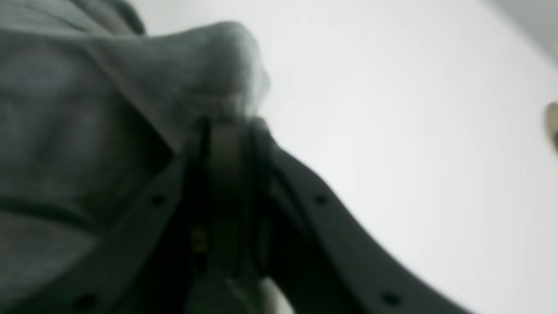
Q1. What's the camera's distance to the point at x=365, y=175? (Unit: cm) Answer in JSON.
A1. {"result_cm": 29.7}

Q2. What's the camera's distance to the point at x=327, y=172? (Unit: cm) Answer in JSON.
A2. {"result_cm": 27.9}

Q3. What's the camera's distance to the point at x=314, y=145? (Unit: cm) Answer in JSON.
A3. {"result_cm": 27.8}

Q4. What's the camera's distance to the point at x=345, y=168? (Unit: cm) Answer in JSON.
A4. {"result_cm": 28.8}

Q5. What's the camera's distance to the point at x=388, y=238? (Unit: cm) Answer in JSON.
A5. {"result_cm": 29.4}

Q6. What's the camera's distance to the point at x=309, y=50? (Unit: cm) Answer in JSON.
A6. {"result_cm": 29.7}

